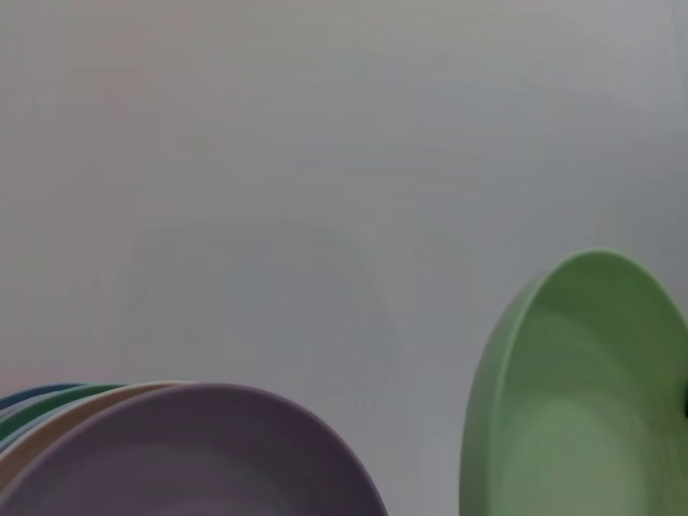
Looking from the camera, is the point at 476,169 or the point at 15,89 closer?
the point at 15,89

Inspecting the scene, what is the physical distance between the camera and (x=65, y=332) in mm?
461

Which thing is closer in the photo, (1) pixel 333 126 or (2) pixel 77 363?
(2) pixel 77 363

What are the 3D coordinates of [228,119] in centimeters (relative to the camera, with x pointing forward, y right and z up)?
(55.0, -9.1, 11.8)

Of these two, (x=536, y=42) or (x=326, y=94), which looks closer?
(x=326, y=94)

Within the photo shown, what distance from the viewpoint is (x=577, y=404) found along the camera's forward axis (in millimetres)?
367

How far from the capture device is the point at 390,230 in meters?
0.617

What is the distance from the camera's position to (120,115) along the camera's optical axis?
0.506 meters

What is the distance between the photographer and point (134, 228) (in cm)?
49.8

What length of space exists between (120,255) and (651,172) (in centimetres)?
66.0

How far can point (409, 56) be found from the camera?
0.661 meters

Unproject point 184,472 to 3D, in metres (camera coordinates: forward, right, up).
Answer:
(0.293, -0.068, -0.094)

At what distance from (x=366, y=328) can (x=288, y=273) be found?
0.089 meters

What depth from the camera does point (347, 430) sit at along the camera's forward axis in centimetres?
56.0

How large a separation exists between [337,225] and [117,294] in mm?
200

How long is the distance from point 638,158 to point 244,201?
1.746 feet

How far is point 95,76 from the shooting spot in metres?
0.499

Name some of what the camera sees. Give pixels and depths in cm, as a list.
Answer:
- lilac plate (192, 450): 29.5 cm
